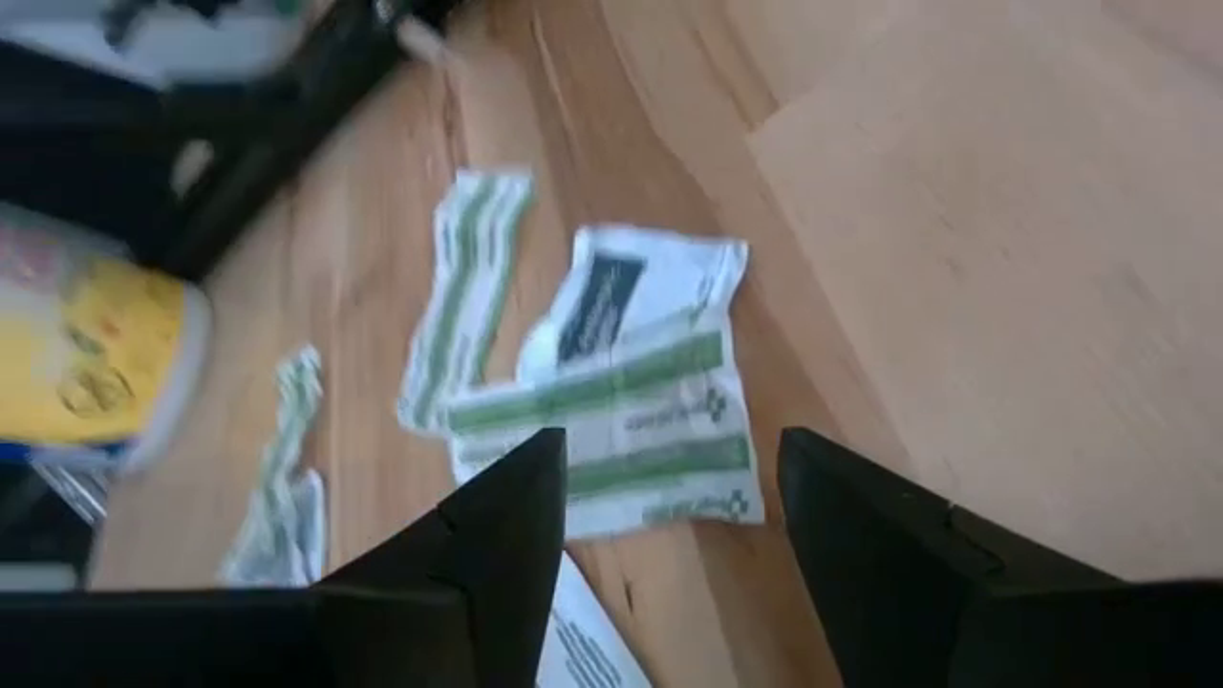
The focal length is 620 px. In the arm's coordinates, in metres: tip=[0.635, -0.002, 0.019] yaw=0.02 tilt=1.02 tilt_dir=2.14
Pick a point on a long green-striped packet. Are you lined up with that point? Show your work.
Long green-striped packet: pixel (646, 404)
Going straight down, the gripper lands at: (720, 464)
Gap right in the image ≈ -0.017 m
Gap up in the image ≈ 0.016 m
Image right, in the arm's axes = (cos(yaw), sin(yaw)) = (cos(0.02), sin(0.02)) = (1.000, 0.020)
Image up, in the arm's axes = (-sin(yaw), cos(yaw)) = (-0.020, 1.000)
Move = gap right × image right + gap up × image up = -0.017 × (1.000, 0.020) + 0.016 × (-0.020, 1.000) = (-0.017, 0.016) m
New position = tip + move = (0.635, -0.002) + (-0.017, 0.016) = (0.618, 0.014) m
Length of the move = √((-0.017)² + 0.016²) = 0.023 m
Lined up (within 0.02 m)? 0.023 ≥ 0.02, so no
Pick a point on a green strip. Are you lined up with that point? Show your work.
Green strip: pixel (690, 356)
Going straight down, the gripper lands at: (720, 464)
Gap right in the image ≈ -0.006 m
Gap up in the image ≈ 0.024 m
Image right, in the arm's axes = (cos(yaw), sin(yaw)) = (cos(0.02), sin(0.02)) = (1.000, 0.020)
Image up, in the arm's axes = (-sin(yaw), cos(yaw)) = (-0.020, 1.000)
Move = gap right × image right + gap up × image up = -0.006 × (1.000, 0.020) + 0.024 × (-0.020, 1.000) = (-0.006, 0.024) m
New position = tip + move = (0.635, -0.002) + (-0.006, 0.024) = (0.629, 0.022) m
Length of the move = √((-0.006)² + 0.024²) = 0.025 m
Lined up (within 0.02 m)? 0.025 ≥ 0.02, so no
